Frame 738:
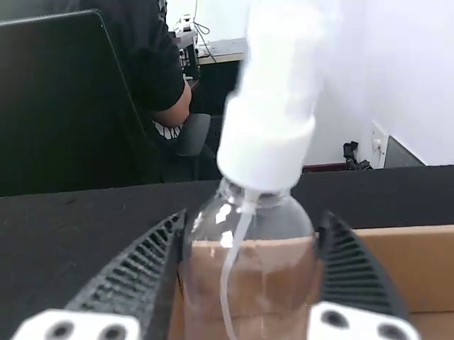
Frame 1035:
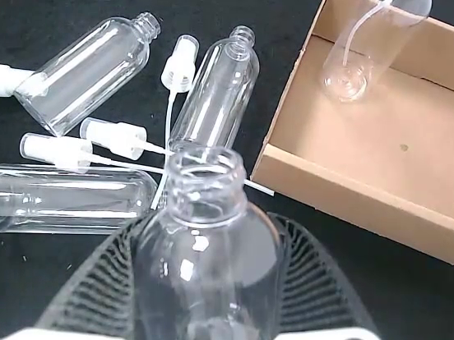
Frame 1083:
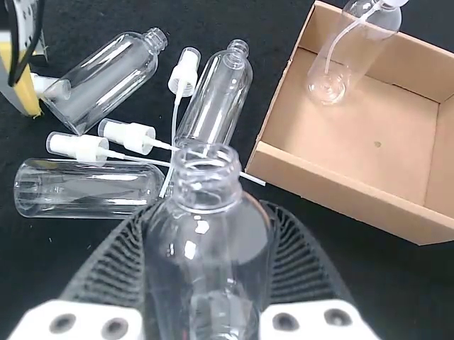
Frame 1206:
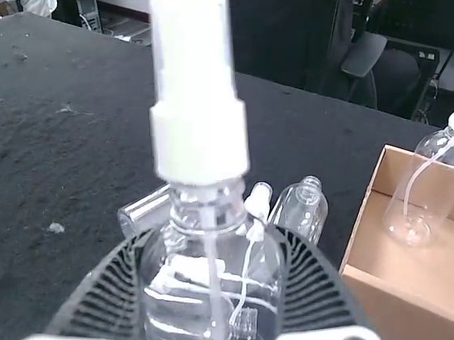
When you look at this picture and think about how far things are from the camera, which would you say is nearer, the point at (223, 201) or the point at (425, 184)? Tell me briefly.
The point at (223, 201) is closer to the camera.
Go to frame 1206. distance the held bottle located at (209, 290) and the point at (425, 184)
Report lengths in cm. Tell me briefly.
They're about 29.5 centimeters apart.
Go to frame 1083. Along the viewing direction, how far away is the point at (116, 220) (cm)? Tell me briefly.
It's roughly 24.1 centimeters from the lens.
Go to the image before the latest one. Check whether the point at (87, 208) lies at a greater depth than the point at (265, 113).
no
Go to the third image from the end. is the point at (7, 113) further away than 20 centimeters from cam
yes
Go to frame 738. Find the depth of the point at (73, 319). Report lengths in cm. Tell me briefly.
The point at (73, 319) sits about 7.6 centimeters away.
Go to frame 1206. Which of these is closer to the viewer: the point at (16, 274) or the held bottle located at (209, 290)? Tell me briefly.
The held bottle located at (209, 290) is closer.
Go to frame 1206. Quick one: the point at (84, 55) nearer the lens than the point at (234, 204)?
no
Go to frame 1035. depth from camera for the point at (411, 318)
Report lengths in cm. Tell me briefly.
Its depth is about 23.9 centimeters.
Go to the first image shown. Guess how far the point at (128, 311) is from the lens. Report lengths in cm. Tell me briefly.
About 8.4 centimeters from the camera.
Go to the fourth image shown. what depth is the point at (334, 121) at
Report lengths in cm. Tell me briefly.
It's 51.3 centimeters away.
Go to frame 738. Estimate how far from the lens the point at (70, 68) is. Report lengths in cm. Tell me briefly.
I'd estimate 49.1 centimeters.
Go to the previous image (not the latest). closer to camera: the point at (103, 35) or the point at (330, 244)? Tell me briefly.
The point at (330, 244) is nearer.
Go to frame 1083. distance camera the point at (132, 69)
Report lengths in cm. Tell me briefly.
Depth: 26.6 centimeters.
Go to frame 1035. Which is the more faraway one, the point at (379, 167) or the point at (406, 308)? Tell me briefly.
The point at (379, 167).
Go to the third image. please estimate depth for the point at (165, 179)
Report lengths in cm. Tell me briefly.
I'd estimate 25.4 centimeters.
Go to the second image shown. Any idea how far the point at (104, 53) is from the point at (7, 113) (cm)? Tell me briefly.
Roughly 8.2 centimeters in a straight line.
